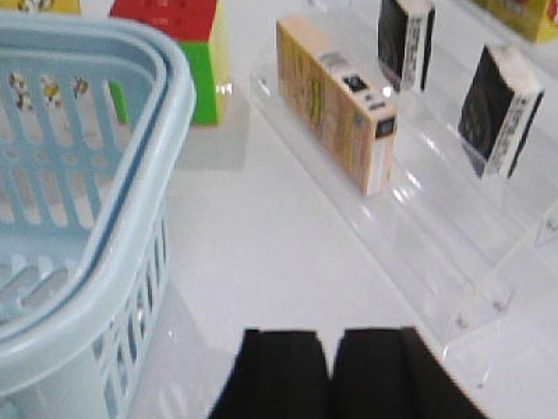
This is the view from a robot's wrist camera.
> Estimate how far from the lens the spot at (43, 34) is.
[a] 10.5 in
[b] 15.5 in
b
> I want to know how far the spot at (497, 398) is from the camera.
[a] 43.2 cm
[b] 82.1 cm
a
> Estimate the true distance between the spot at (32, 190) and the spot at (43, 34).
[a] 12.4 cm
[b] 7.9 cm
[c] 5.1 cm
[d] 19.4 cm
a
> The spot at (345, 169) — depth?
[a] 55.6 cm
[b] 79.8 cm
a
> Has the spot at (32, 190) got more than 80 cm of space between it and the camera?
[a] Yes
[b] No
b
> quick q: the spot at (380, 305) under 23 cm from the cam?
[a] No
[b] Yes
a
